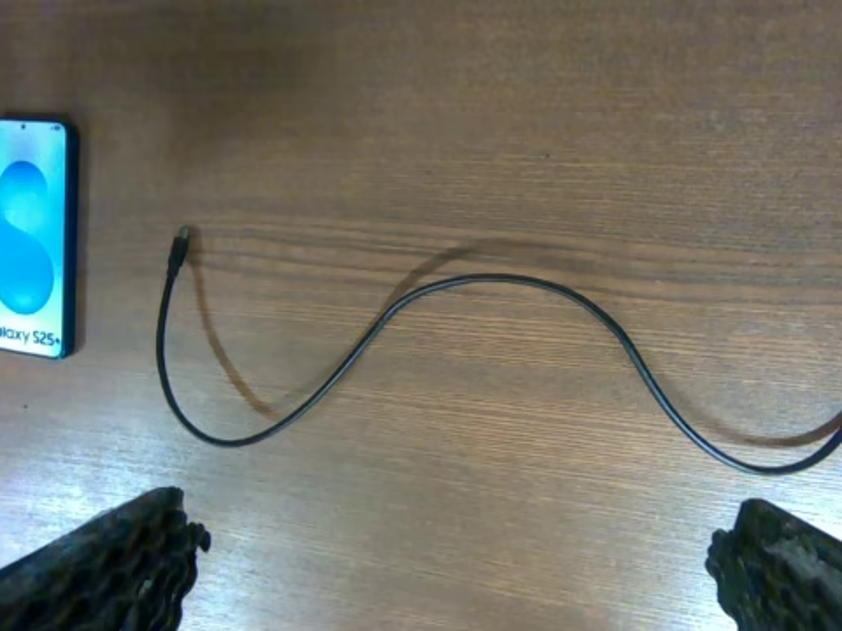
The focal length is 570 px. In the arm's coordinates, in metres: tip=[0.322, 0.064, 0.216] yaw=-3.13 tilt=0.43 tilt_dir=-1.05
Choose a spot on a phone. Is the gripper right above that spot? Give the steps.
Phone: at (30, 148)
Spot straight below the gripper: (555, 355)
Error right in the picture: about -0.345 m
Error up in the picture: about 0.129 m
Picture right, in the arm's axes = (cos(yaw), sin(yaw)) = (cos(-3.13), sin(-3.13)) = (-1.000, -0.012)
Picture up, in the arm's axes = (-sin(yaw), cos(yaw)) = (0.012, -1.000)
Move = error right * picture right + error up * picture up = -0.345 * (-1.000, -0.012) + 0.129 * (0.012, -1.000) = (0.347, -0.125) m
Goal = tip + move = (0.322, 0.064) + (0.347, -0.125) = (0.669, -0.061) m
Length of the move = sqrt(0.347^2 + (-0.125)^2) = 0.369 m
Lined up (within 0.02 m)? 0.369 >= 0.02, so no
